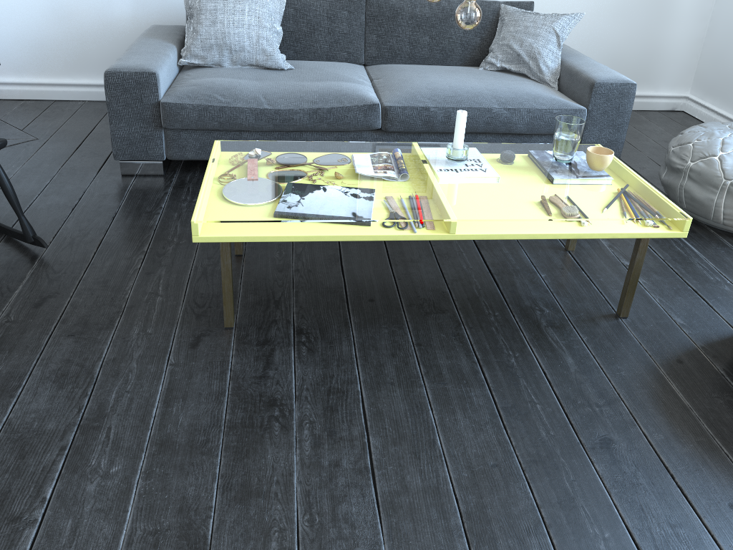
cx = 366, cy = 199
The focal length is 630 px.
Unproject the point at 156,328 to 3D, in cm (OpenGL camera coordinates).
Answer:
(-62, -38, -186)

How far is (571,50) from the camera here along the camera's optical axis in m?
3.44

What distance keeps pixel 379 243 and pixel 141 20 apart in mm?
2181

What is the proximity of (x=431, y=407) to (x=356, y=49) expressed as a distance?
2.24m

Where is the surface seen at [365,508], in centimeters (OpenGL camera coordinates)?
(0, -66, -135)

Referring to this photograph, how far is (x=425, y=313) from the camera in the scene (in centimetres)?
200

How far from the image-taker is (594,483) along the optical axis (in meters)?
1.44

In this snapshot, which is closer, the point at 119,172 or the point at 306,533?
the point at 306,533

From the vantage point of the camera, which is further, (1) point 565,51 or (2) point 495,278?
(1) point 565,51

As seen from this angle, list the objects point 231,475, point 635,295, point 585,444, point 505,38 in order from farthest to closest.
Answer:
point 505,38
point 635,295
point 585,444
point 231,475

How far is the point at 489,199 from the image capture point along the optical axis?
37.6 ft

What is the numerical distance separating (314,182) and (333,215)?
0.77m

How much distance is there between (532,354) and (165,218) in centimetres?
148

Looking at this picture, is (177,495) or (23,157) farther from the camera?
(23,157)

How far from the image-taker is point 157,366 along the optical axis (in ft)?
5.62

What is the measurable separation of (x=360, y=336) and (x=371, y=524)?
622 mm

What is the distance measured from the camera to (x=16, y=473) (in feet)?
4.53

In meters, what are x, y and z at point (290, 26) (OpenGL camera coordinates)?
(-0.40, 0.91, -3.31)

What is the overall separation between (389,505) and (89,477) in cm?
66

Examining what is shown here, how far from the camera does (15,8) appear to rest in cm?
353

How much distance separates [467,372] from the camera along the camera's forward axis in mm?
1758

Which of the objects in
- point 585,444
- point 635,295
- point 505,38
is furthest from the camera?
point 505,38

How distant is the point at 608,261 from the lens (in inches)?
92.9
